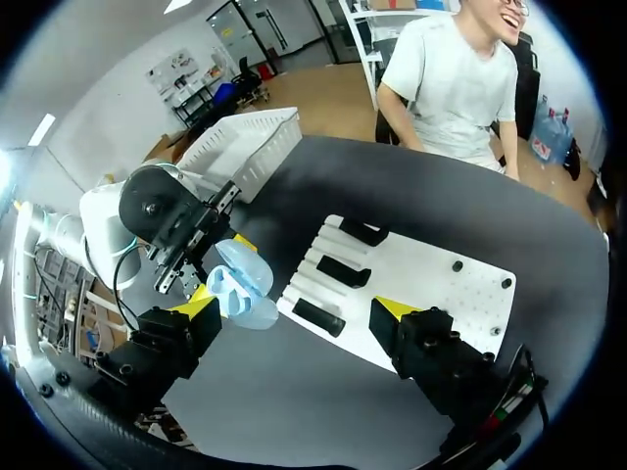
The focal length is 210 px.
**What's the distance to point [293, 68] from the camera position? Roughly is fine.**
Approx. 133 inches

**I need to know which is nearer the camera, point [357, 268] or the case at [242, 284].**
The case at [242, 284]

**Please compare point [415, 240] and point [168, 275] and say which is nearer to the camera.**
Point [168, 275]

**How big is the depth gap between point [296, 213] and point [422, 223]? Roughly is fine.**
Approx. 4 inches

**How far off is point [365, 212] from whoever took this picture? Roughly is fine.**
Approx. 12 inches

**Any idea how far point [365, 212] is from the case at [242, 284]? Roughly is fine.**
Approx. 9 inches

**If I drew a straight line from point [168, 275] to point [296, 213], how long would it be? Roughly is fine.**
Approx. 9 inches

